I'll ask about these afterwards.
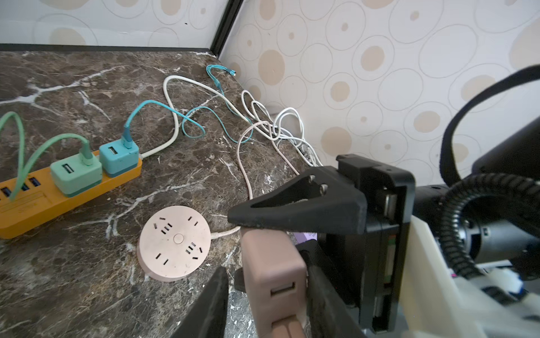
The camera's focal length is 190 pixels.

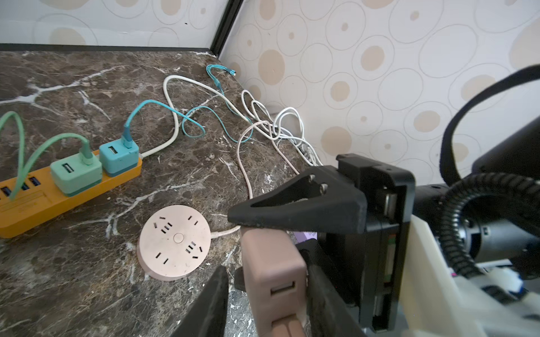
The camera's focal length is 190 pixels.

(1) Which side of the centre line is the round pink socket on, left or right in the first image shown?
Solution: left
